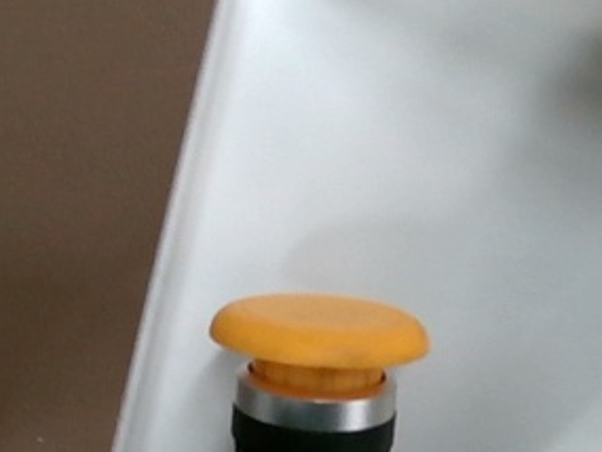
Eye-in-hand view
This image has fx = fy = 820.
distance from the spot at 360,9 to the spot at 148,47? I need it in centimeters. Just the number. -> 21.1
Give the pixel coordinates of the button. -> 311,404
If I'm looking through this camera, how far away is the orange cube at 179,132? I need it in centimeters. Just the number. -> no orange cube in view
